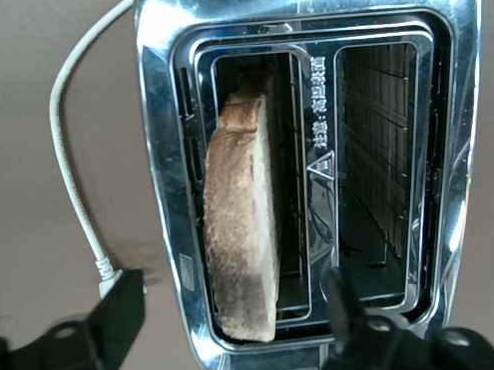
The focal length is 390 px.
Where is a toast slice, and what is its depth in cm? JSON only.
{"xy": [243, 221], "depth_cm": 13.9}
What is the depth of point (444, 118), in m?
0.175
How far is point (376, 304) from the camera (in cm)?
21.0
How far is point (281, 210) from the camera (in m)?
0.213
